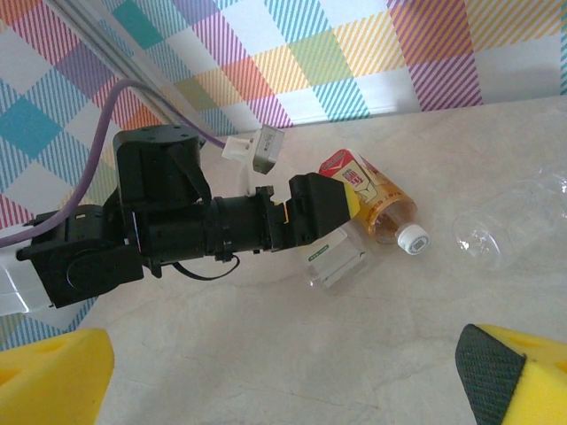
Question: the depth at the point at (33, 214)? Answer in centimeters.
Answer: 68.9 centimeters

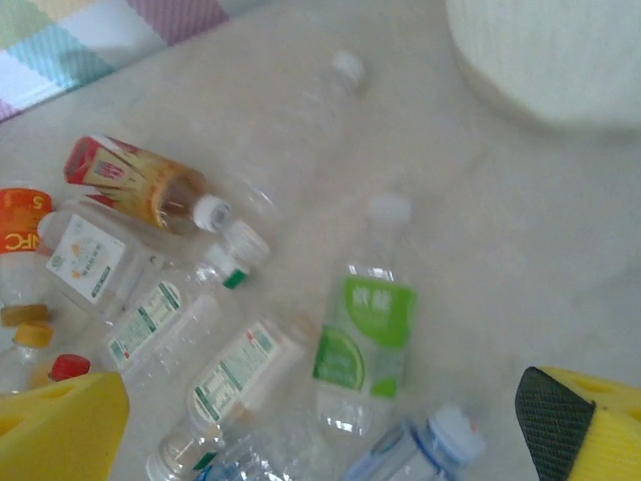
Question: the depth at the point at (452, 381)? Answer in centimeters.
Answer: 27.7 centimeters

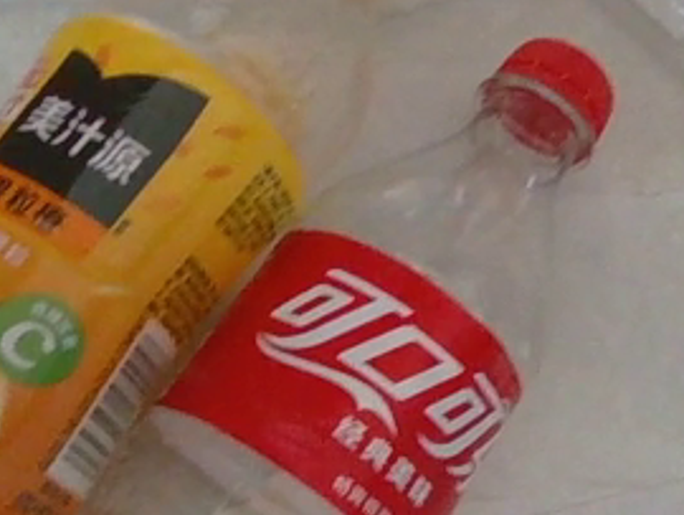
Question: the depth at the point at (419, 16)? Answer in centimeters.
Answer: 28.0 centimeters

